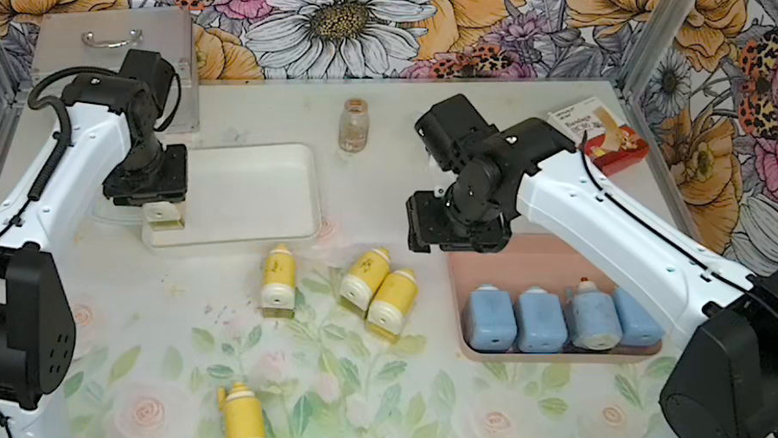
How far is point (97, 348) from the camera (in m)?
0.919
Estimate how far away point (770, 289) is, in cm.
46.5
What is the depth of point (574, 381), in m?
0.886
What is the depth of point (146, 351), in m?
0.914
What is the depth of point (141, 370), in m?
0.894
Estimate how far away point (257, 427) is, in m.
0.772
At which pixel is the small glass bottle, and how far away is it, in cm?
(353, 130), 112.7 cm
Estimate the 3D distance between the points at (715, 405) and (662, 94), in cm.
86.6
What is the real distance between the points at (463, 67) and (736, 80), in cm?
43.9
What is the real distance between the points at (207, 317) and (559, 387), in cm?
49.0
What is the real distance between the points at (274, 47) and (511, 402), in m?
0.704
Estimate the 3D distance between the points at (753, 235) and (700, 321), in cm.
64.6
